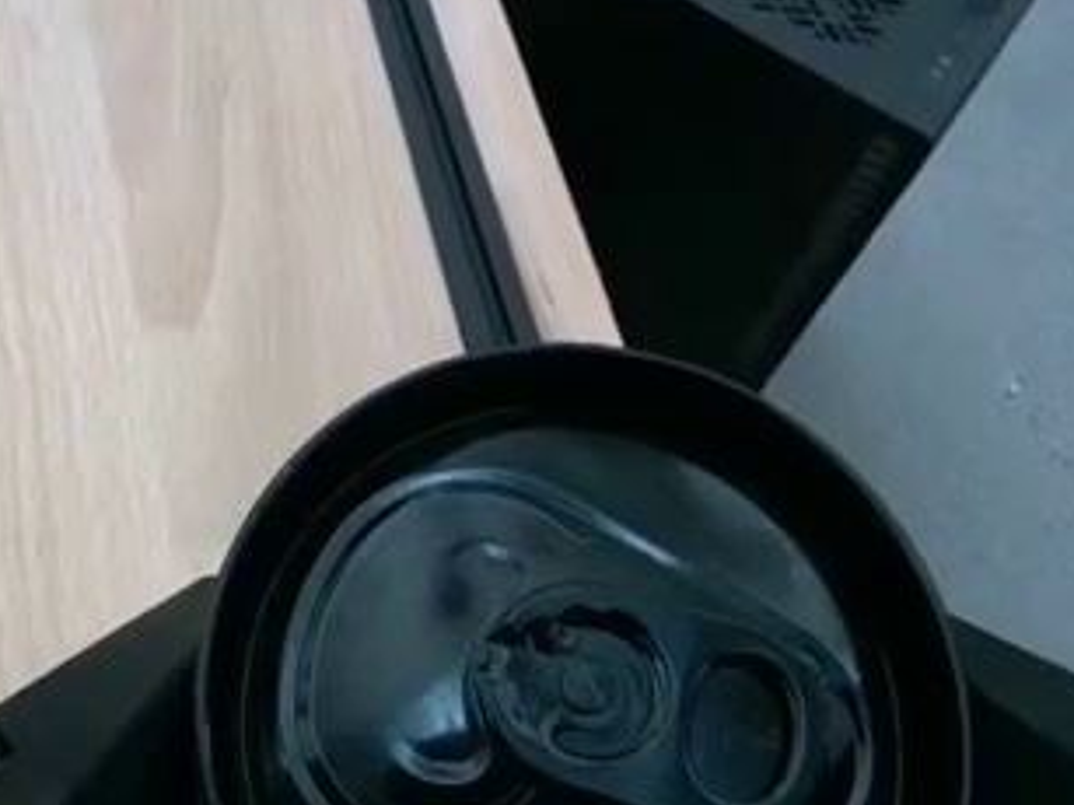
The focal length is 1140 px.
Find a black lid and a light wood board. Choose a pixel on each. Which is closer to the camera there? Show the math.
Black lid: at (582, 729), depth ≈ 7.1 cm
Light wood board: at (15, 267), depth ≈ 26.2 cm
Comparison: 7.1 < 26.2
Answer: black lid
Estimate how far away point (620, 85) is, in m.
0.818
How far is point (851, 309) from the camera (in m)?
1.303
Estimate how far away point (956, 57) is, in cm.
70.7
